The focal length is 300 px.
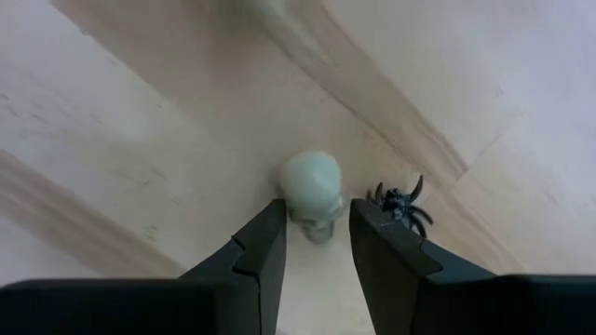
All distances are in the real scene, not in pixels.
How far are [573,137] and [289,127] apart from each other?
0.391 feet

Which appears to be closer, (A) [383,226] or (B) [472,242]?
(A) [383,226]

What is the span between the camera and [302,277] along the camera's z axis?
0.387 ft

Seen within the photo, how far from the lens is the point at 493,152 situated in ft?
0.393

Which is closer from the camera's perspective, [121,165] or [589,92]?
[121,165]

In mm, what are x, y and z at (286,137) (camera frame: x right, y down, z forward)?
(-4, -10, 105)

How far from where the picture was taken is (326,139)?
0.107 metres

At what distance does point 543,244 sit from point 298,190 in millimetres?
116

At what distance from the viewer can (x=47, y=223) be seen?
9.8 centimetres

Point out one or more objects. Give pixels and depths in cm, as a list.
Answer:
- black spider [402,205]: 11.4 cm
- pale skull [313,192]: 10.7 cm

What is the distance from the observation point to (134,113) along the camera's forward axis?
9.5 centimetres

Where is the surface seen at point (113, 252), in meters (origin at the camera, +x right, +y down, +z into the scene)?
(-0.063, 0.030, 0.104)

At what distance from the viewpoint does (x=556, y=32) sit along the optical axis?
113 mm

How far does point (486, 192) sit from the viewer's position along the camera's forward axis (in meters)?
0.123

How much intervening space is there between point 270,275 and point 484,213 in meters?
0.102

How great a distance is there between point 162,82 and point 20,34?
4.0cm

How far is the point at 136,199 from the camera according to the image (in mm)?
101

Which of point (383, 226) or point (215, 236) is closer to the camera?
point (383, 226)
